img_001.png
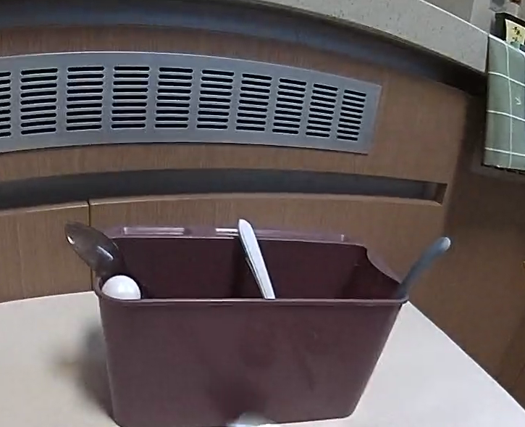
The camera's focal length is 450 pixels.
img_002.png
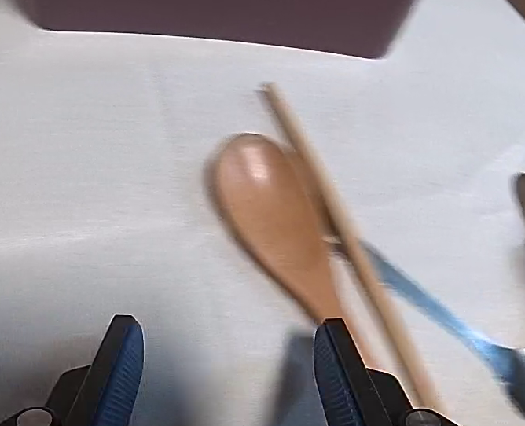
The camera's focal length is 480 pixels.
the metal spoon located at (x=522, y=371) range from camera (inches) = 5.8
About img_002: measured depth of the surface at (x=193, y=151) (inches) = 6.6
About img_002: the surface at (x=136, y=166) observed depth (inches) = 6.2
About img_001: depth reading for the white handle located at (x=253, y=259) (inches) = 11.6
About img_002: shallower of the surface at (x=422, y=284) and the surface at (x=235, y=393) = surface at (x=235, y=393)
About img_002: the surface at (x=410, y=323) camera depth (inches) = 5.9
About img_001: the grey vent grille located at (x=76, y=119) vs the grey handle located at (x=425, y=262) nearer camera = grey handle
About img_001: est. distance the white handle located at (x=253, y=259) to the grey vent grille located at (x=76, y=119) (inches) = 7.3
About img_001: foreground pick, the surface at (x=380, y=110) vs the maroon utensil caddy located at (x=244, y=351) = maroon utensil caddy located at (x=244, y=351)
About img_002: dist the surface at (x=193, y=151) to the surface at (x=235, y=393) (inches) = 3.3
